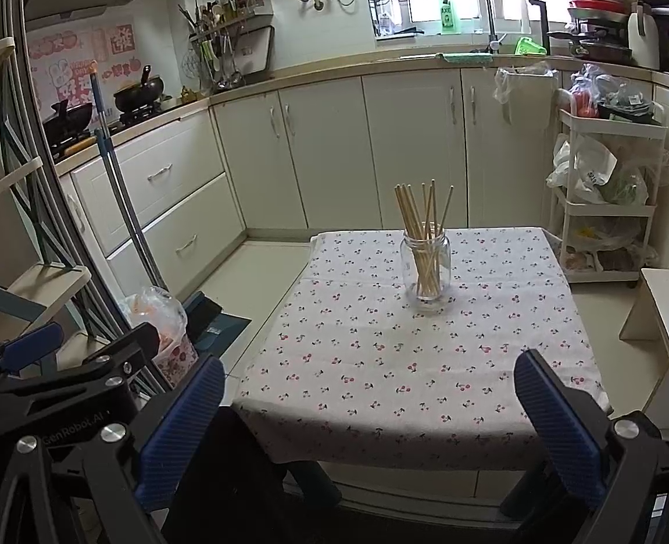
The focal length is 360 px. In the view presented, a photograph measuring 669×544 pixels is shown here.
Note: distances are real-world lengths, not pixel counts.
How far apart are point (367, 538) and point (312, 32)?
6.981 ft

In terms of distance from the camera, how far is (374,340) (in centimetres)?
54.6

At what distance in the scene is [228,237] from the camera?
5.715ft

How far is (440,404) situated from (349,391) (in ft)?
0.407

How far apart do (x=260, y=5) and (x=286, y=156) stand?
3.110 feet

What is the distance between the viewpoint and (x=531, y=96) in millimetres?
904

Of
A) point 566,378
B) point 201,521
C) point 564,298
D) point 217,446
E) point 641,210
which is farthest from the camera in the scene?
point 641,210

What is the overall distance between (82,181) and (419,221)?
1101 mm

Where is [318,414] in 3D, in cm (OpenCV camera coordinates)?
(-2.3, 18.6, 44.2)

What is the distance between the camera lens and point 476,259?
0.666 meters

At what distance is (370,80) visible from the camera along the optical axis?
3.926 ft

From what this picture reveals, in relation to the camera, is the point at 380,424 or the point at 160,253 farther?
the point at 160,253

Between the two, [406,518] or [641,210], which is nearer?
[406,518]

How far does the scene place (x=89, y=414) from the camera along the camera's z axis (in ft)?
0.330

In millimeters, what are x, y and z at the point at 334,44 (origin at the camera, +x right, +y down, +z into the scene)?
(-27, -1200, 1623)

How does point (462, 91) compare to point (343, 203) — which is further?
point (343, 203)

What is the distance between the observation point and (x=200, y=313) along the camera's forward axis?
114.4 cm

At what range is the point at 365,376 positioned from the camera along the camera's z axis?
19.15 inches

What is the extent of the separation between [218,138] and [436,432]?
1.610 m

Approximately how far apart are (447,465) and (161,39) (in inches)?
94.26

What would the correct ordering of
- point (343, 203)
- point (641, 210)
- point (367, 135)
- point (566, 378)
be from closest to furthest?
1. point (566, 378)
2. point (641, 210)
3. point (367, 135)
4. point (343, 203)

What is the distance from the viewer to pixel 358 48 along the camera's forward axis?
1596mm

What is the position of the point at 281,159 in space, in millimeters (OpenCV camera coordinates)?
(-247, -501, 1545)
